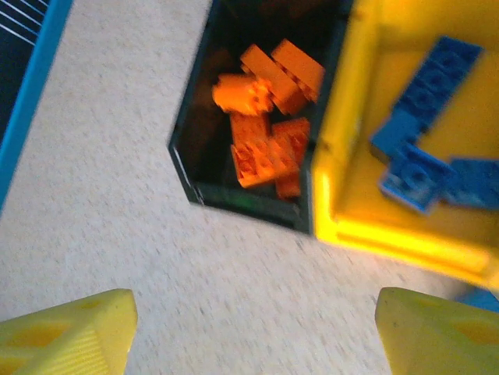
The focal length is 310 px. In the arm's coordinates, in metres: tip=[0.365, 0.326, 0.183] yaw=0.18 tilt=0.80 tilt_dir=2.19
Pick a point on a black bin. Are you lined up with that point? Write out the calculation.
Black bin: at (313, 23)
Where the gripper would land if lowered vertically: (340, 281)
Error right in the picture ≈ 0.002 m
Error up in the picture ≈ 0.204 m
Picture right, in the arm's axes = (cos(yaw), sin(yaw)) = (cos(0.18), sin(0.18)) = (0.984, 0.179)
Picture up, in the arm's axes = (-sin(yaw), cos(yaw)) = (-0.179, 0.984)
Move = error right × picture right + error up × picture up = 0.002 × (0.984, 0.179) + 0.204 × (-0.179, 0.984) = (-0.035, 0.201) m
Target = tip + move = (0.365, 0.326) + (-0.035, 0.201) = (0.330, 0.527) m
Length of the move = √((-0.035)² + 0.201²) = 0.204 m
Lined up (within 0.02 m)? 0.204 ≥ 0.02, so no
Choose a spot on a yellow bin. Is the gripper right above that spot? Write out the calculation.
Yellow bin: at (453, 241)
Where the gripper would land if lowered vertically: (340, 281)
Error right in the picture ≈ 0.074 m
Error up in the picture ≈ 0.025 m
Picture right, in the arm's axes = (cos(yaw), sin(yaw)) = (cos(0.18), sin(0.18)) = (0.984, 0.179)
Picture up, in the arm's axes = (-sin(yaw), cos(yaw)) = (-0.179, 0.984)
Move = error right × picture right + error up × picture up = 0.074 × (0.984, 0.179) + 0.025 × (-0.179, 0.984) = (0.068, 0.038) m
Target = tip + move = (0.365, 0.326) + (0.068, 0.038) = (0.433, 0.364) m
Length of the move = √(0.068² + 0.038²) = 0.078 m
Lined up (within 0.02 m)? 0.078 ≥ 0.02, so no
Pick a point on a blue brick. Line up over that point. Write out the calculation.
Blue brick: at (416, 179)
Where the gripper would land if lowered vertically: (340, 281)
Error right in the picture ≈ 0.059 m
Error up in the picture ≈ 0.064 m
Picture right, in the arm's axes = (cos(yaw), sin(yaw)) = (cos(0.18), sin(0.18)) = (0.984, 0.179)
Picture up, in the arm's axes = (-sin(yaw), cos(yaw)) = (-0.179, 0.984)
Move = error right × picture right + error up × picture up = 0.059 × (0.984, 0.179) + 0.064 × (-0.179, 0.984) = (0.047, 0.074) m
Target = tip + move = (0.365, 0.326) + (0.047, 0.074) = (0.412, 0.400) m
Length of the move = √(0.047² + 0.074²) = 0.088 m
Lined up already (within 0.02 m)? 0.088 ≥ 0.02, so no
